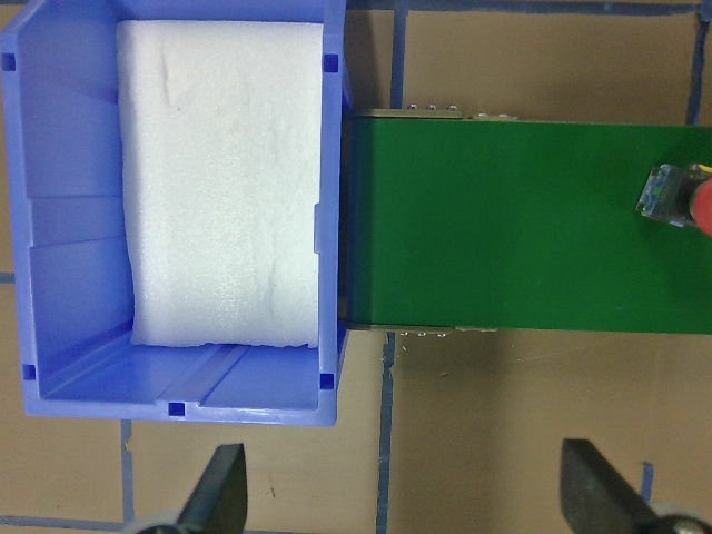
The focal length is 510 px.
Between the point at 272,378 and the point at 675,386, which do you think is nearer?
the point at 272,378

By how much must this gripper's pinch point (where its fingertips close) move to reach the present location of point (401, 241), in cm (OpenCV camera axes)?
(1.7, -7.6, 20.7)

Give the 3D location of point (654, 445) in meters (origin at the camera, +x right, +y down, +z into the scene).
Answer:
(0.263, 0.161, 0.459)

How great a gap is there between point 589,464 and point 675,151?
307mm

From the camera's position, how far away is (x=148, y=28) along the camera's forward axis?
0.396m

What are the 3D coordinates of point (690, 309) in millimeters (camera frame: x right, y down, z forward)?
(238, 32, 371)

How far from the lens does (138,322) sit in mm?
421

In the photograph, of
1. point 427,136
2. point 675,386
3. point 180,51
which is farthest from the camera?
point 675,386

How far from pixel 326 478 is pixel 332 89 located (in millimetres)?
345

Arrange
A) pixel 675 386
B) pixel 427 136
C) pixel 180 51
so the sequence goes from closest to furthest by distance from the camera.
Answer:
1. pixel 427 136
2. pixel 180 51
3. pixel 675 386

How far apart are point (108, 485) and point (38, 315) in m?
0.232

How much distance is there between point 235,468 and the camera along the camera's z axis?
0.440ft

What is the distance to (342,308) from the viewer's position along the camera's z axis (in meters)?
0.374

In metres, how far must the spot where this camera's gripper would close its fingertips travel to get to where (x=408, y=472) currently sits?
0.334

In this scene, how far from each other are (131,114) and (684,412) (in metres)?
0.531

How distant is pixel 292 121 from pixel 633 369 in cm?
35.8

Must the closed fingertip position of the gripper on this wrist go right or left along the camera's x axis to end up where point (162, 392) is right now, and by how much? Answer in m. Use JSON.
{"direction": "left", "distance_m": 0.144}

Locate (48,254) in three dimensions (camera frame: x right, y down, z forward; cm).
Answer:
(-20.3, -0.8, 33.3)

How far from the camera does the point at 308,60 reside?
1.287 feet

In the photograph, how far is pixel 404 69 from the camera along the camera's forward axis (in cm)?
41.8

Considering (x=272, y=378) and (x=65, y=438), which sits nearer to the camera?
(x=272, y=378)

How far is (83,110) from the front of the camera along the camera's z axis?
36.7 centimetres

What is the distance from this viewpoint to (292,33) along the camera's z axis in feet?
1.282

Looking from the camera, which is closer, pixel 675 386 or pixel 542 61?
pixel 542 61

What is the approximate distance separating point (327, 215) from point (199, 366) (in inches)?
6.68

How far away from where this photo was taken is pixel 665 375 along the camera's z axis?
0.449 metres

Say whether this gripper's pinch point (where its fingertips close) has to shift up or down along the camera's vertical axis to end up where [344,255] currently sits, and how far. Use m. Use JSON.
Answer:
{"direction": "up", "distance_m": 0.066}
